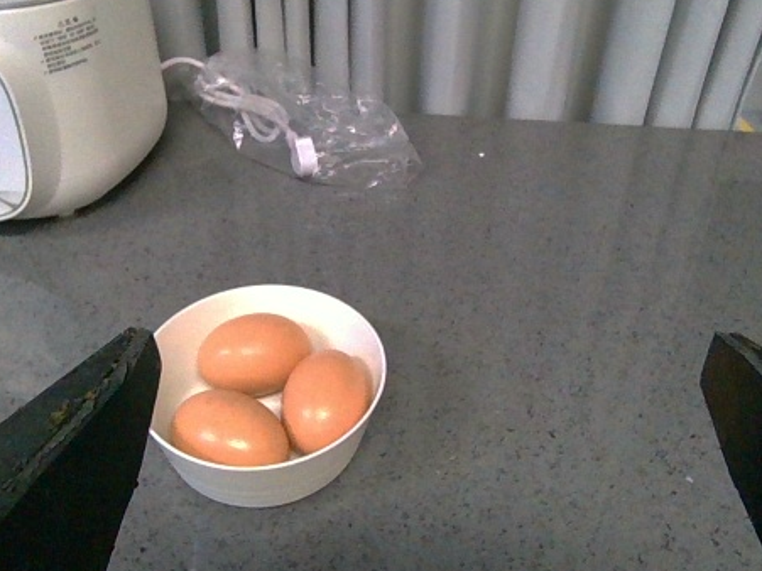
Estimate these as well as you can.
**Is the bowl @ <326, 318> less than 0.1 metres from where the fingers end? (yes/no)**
No

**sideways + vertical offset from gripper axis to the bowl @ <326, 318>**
Left 0.029 metres / down 0.170 metres

